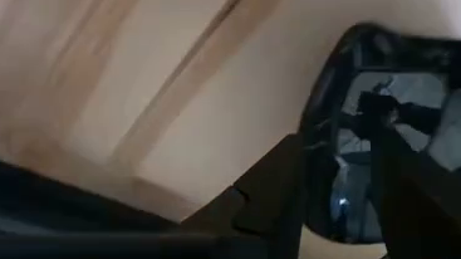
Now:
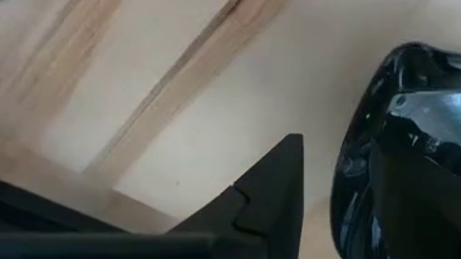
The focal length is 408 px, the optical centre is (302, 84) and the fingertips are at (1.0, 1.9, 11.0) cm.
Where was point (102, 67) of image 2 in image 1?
[117, 69]
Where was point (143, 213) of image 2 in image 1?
[162, 195]
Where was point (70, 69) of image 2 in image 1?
[92, 71]
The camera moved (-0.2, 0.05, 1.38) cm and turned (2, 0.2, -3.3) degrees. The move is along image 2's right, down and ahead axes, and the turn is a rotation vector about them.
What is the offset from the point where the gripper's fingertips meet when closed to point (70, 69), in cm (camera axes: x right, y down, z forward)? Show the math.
In image 1: (92, 71)
Lens distortion: small
Corrected for the turn = (92, 71) rotated by (-2, -0.2, 3.3) degrees = (91, 73)
Parallax in x = 91 - 70 = 21 px
Pixels from centre = 91 - 302 = -211 px
Depth = (focal length * move right - pixels from centre * move ahead) / parallax = (408 * (-0.2) - (-211) * 1.38) / 21 = (-81.6 - (-291.18)) / 21 = 209.58 / 21 = 10.0 cm
Right of the camera = (x - centre x) * depth / focal length = (70 - 302) * 10.0 / 408 = -5.7 cm
Down from the camera = (y - centre y) * depth / focal length = (69 - 84) * 10.0 / 408 = -0.4 cm
From the fingertips = (right, down, depth) - fingertips = (-5.7, -0.4, 10.0) - (1.0, 1.9, 11.0) = (-6.7, -2.3, -1.0) cm
Between the fingers? no
